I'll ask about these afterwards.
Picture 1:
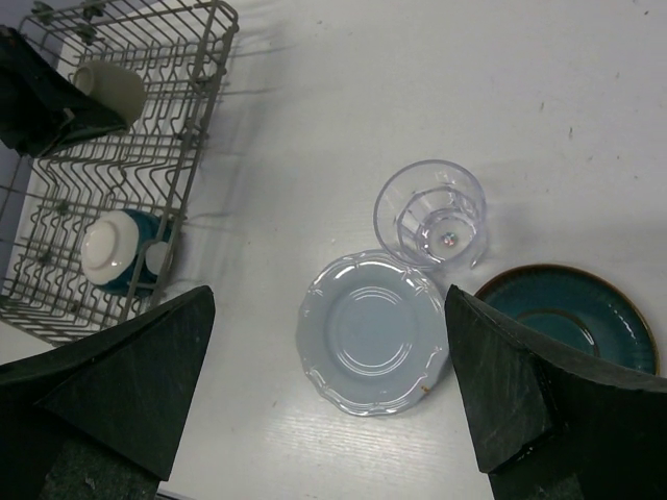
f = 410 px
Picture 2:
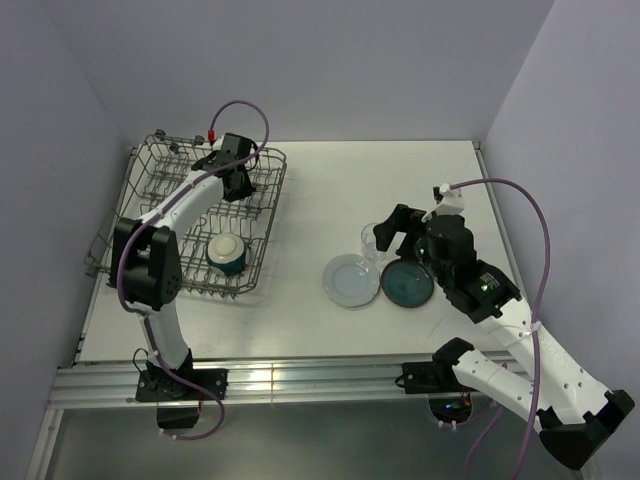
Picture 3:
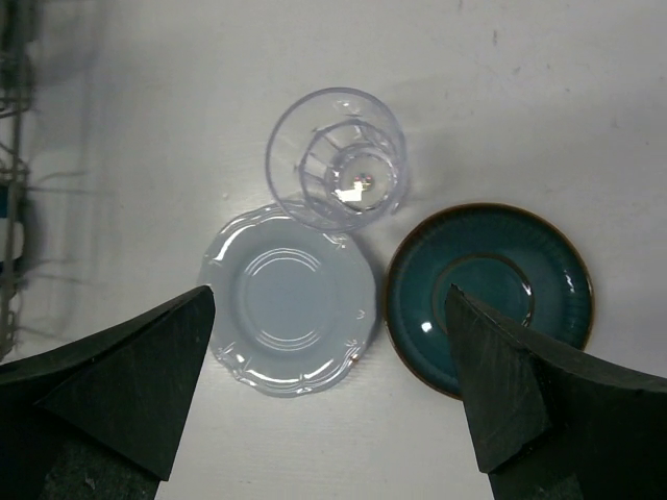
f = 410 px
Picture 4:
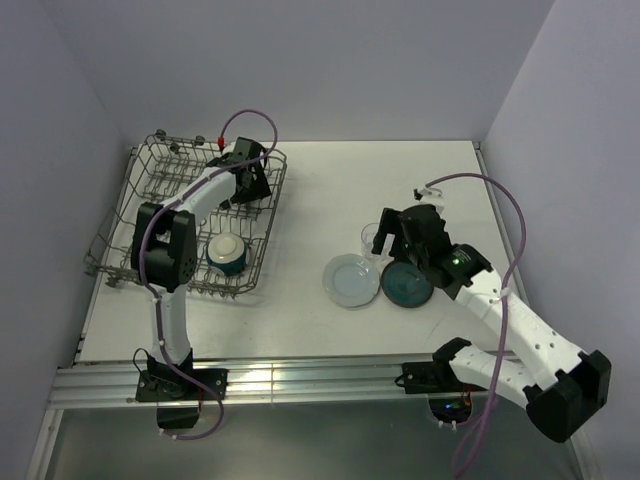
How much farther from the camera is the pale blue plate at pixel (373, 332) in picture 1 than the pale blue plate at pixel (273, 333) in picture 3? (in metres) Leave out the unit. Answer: 0.05
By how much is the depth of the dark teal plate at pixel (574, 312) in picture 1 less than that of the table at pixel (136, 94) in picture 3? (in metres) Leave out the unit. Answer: 0.05
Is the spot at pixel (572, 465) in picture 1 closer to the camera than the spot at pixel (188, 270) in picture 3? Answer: Yes
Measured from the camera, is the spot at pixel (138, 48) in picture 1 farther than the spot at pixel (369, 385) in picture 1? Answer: Yes
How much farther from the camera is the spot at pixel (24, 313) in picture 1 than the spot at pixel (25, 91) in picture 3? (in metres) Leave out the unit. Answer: 0.18
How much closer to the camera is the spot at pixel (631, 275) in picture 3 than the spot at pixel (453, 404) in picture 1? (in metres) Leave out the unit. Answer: 0.07
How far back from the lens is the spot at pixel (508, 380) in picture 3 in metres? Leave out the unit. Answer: 0.09
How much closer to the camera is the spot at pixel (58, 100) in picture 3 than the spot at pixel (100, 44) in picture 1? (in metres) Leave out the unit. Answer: 0.31
